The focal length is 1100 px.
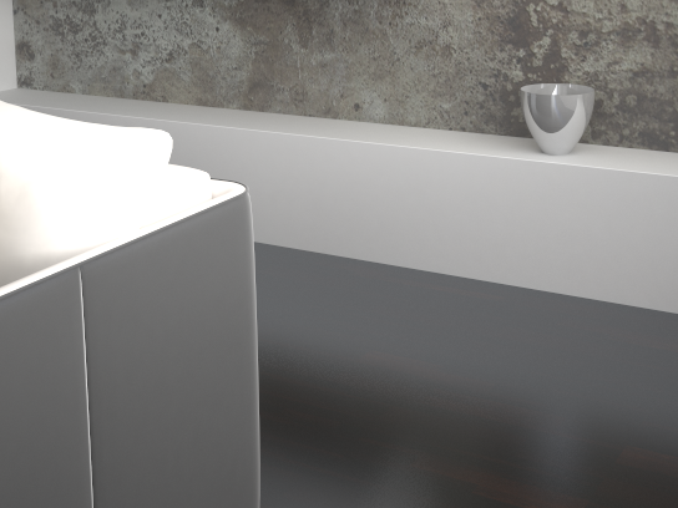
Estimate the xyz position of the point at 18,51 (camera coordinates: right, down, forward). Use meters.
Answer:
(-1.33, -0.83, 4.50)

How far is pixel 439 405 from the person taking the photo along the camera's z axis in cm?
257

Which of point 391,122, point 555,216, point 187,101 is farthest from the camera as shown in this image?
point 187,101

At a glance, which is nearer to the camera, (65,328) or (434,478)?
(65,328)

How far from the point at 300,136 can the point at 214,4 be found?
0.73 meters

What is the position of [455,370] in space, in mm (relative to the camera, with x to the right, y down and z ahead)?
(283, 277, 2747)

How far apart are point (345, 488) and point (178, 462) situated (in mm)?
588

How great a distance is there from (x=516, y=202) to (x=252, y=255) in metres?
1.55

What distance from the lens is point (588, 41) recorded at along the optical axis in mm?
3257

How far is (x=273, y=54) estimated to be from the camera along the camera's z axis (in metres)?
3.86

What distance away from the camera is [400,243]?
3.47 m

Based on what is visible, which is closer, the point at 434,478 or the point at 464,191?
the point at 434,478

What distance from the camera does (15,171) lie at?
1.62 metres

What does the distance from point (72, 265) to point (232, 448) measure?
1.74 feet

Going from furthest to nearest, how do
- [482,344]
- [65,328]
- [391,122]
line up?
[391,122] → [482,344] → [65,328]

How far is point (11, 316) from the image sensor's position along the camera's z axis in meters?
1.36

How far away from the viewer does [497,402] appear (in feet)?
8.45

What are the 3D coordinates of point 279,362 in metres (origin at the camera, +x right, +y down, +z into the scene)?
(-0.15, 0.26, 2.81)

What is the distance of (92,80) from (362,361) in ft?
6.80

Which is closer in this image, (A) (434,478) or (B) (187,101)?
(A) (434,478)

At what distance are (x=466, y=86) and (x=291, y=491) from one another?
66.5 inches

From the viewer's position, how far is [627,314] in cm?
308

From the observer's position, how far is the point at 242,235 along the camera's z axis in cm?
179
